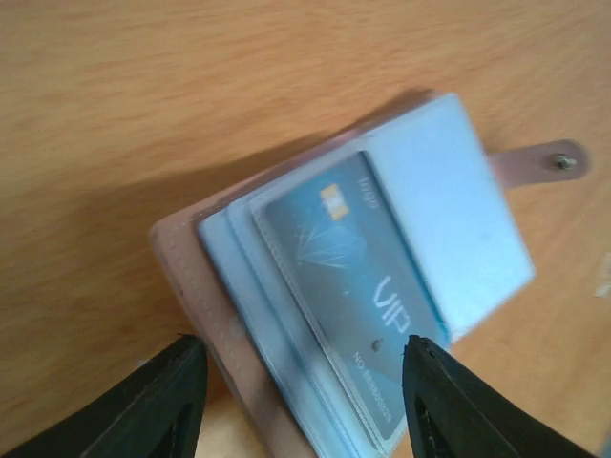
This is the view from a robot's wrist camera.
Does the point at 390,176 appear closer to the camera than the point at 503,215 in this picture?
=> yep
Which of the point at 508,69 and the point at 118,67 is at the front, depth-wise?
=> The closer one is the point at 118,67.
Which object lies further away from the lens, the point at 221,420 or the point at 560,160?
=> My answer is the point at 560,160.
